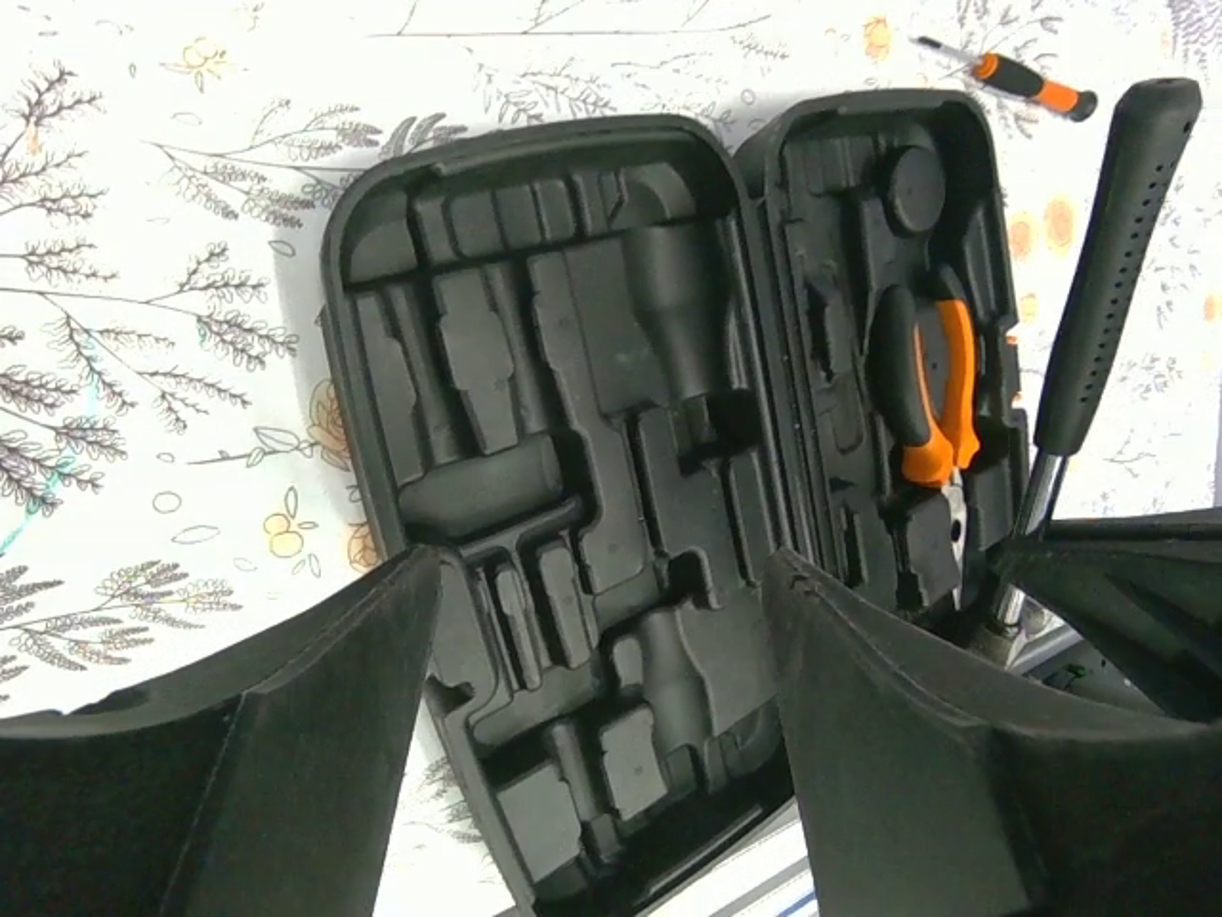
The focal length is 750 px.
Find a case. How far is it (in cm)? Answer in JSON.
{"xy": [596, 325], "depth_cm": 23.7}
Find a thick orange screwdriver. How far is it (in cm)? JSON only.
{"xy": [999, 71], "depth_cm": 35.4}
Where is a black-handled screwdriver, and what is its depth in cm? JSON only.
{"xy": [1156, 113], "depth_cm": 18.2}
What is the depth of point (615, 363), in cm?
24.3
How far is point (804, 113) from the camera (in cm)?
25.5
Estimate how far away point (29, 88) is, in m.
0.17
